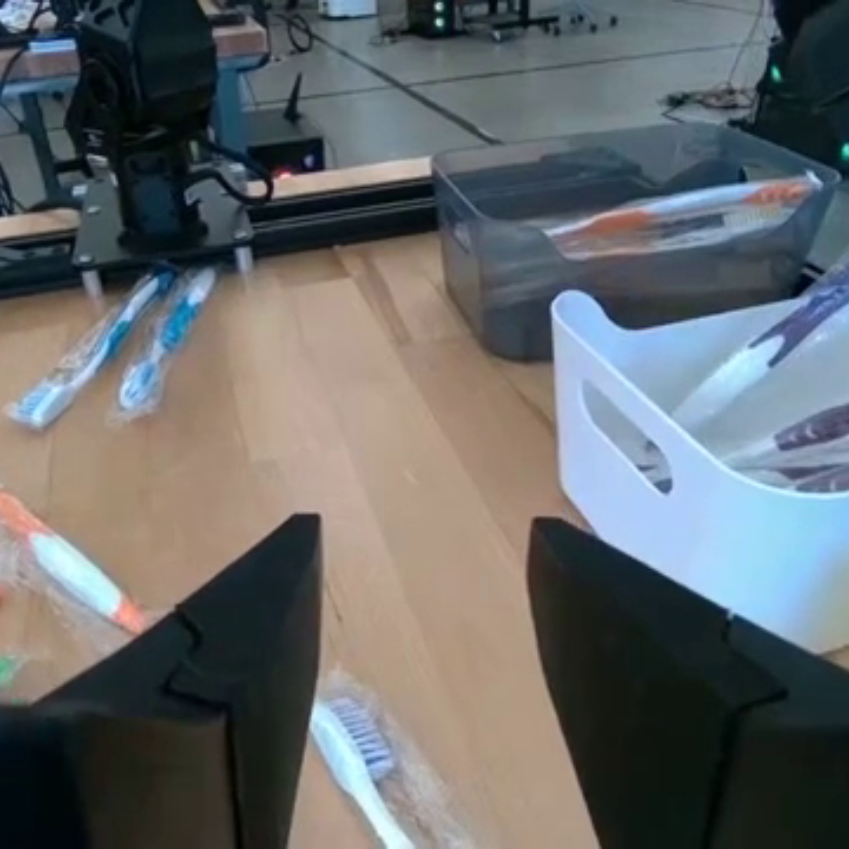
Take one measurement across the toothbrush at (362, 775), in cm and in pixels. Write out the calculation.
Physical size ≈ 1.7 cm
Edges: (341, 787), (393, 759)
Size in pixels = √((393 - 341)² + (787 - 759)²) = 59 px
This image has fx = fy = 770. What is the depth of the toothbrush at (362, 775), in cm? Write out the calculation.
Distance = focal length × physical size / size in pixels = 770 × 1.7 / 59 = 22.2 cm
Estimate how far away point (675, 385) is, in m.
0.333
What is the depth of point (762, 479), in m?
0.291
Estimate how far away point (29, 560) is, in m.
0.313
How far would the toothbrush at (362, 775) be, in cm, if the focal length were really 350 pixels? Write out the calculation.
Distance = focal length × physical size / size in pixels = 350 × 1.7 / 59 = 10.1 cm
